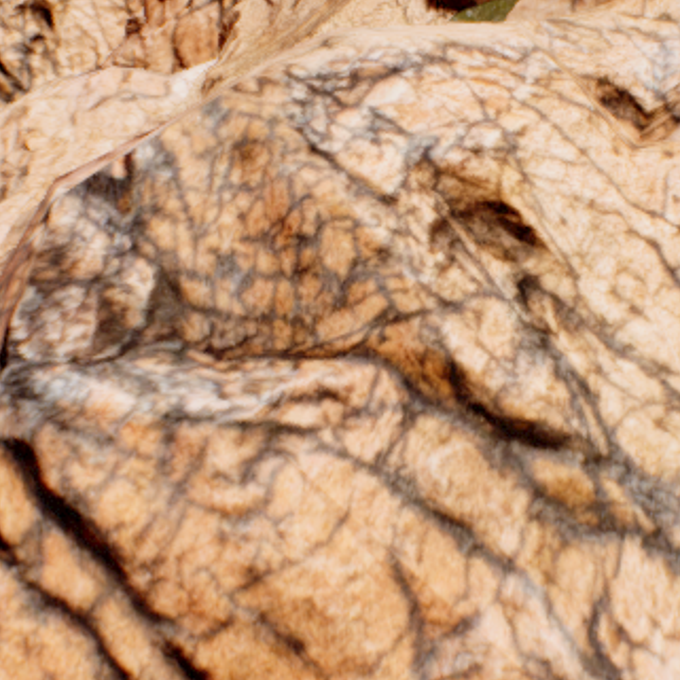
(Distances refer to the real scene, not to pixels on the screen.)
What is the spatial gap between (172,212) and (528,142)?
196 cm

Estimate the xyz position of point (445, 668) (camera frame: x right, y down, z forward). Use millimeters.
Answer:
(453, 1274, 3006)

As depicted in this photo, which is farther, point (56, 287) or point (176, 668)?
point (56, 287)

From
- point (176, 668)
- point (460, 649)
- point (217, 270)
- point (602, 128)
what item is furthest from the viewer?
point (602, 128)

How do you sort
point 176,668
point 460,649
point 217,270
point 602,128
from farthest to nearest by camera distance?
1. point 602,128
2. point 217,270
3. point 176,668
4. point 460,649

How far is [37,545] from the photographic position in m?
3.38

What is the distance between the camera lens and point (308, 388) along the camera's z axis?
307cm

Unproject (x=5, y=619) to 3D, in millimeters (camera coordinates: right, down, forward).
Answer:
(-1421, 1152, 3452)

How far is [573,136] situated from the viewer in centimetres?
367

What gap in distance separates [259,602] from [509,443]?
122cm

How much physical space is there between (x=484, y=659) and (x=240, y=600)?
1.01 m

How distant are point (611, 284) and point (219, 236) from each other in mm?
2087

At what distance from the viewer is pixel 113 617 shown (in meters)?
3.30

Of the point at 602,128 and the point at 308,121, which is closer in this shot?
the point at 308,121

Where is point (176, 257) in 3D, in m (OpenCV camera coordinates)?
(-0.83, -0.46, 3.62)

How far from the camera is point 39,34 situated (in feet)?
133

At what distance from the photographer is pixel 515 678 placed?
2930mm

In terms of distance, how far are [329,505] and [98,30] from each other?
148ft

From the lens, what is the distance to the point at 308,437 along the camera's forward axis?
3.07m

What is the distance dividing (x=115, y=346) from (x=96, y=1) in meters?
44.7

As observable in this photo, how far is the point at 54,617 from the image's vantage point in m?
3.39

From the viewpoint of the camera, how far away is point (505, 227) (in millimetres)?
3401

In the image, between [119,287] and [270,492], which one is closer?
[270,492]
